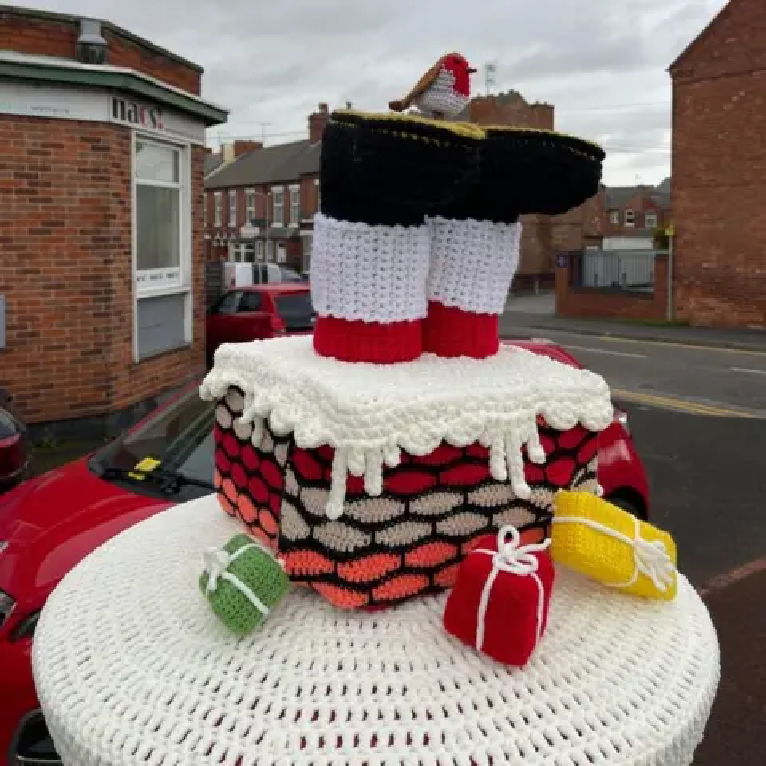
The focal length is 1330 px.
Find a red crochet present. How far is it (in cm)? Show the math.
Pixel: (501, 597)
Edges: (489, 655), (517, 530)
Size in the image = sqrt((517 - 489)**2 + (655 - 530)**2) = 128 px
Physical size ~ 7.8 cm
Depth = focal length * physical size / size in the image = 1330 * 7.8 / 128 = 81.0 cm
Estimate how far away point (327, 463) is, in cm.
83.9
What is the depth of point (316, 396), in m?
0.855
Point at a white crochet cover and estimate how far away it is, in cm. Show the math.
Pixel: (407, 406)
Edges: (203, 396), (612, 415)
Size in the image = sqrt((612 - 203)**2 + (415 - 396)**2) = 409 px
Physical size ~ 26.8 cm
Depth = focal length * physical size / size in the image = 1330 * 26.8 / 409 = 87.1 cm
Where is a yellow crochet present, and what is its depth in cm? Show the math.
Pixel: (613, 546)
Edges: (554, 513), (675, 583)
Size in the image = sqrt((675 - 554)**2 + (583 - 513)**2) = 140 px
Physical size ~ 9.4 cm
Depth = focal length * physical size / size in the image = 1330 * 9.4 / 140 = 89.3 cm
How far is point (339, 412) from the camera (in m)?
0.827
